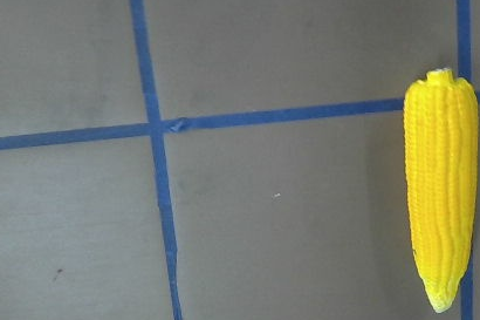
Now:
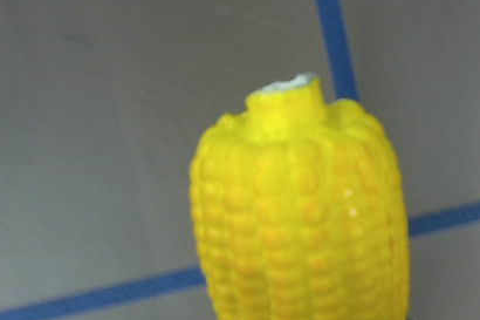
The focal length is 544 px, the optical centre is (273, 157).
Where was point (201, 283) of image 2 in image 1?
[354, 113]
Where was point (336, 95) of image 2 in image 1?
[456, 5]
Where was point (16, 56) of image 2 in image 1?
out of view
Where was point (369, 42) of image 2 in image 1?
out of view
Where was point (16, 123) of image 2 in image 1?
out of view
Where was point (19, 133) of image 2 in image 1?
[265, 3]
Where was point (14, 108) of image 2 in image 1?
out of view
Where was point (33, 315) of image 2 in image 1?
[249, 120]
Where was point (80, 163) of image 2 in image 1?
[297, 27]
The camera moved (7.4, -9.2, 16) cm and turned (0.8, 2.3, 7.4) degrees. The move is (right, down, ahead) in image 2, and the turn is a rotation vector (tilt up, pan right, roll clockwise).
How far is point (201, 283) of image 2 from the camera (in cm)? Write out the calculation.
In image 1: (354, 113)
Lens distortion: small
With the camera's turn undone = (354, 113) rotated by (-0.8, -2.3, -7.4) degrees = (326, 112)
Disparity in y = 112 - 283 = -171 px
Pixels from centre = 112 - 157 = -45 px
Depth = (focal length * move down - pixels from centre * move ahead) / disparity = (544 * (-9.2) - (-45) * 16) / (-171) = (-5004.8 - (-720)) / (-171) = -4284.8 / (-171) = 25.1 cm
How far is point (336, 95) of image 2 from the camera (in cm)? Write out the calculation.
In image 1: (456, 5)
Lens distortion: small
With the camera's turn undone = (456, 5) rotated by (-0.8, -2.3, -7.4) degrees = (411, -6)
Disparity in y = -6 - 95 = -101 px
Pixels from centre = -6 - 157 = -163 px
Depth = (focal length * move down - pixels from centre * move ahead) / disparity = (544 * (-9.2) - (-163) * 16) / (-101) = (-5004.8 - (-2608)) / (-101) = -2396.8 / (-101) = 23.7 cm
